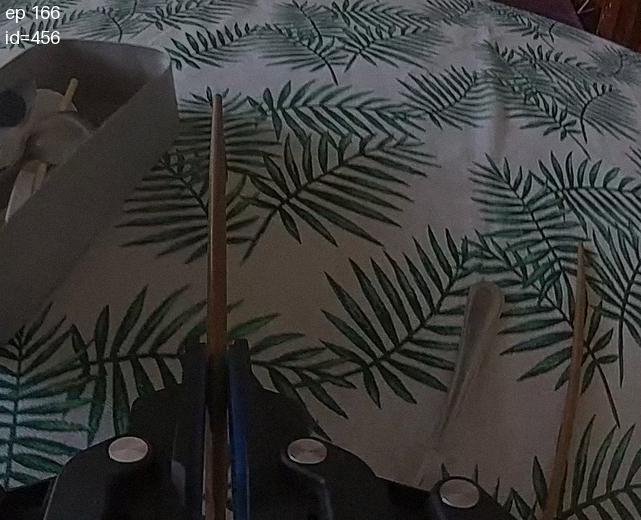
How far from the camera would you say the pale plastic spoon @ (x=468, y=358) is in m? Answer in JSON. {"estimate_m": 0.212}
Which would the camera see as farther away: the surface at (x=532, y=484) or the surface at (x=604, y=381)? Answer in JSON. {"estimate": "surface at (x=604, y=381)"}
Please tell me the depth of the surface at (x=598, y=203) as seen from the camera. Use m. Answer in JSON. {"estimate_m": 0.295}
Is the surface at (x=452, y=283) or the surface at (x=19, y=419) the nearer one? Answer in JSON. {"estimate": "surface at (x=19, y=419)"}
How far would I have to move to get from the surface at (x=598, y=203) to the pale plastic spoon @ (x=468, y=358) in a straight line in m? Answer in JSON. {"estimate_m": 0.170}
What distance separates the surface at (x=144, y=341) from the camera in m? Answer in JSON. {"estimate_m": 0.201}
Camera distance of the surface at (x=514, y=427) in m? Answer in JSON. {"estimate_m": 0.192}
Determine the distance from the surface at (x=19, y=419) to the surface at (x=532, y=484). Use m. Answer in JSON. {"estimate_m": 0.216}
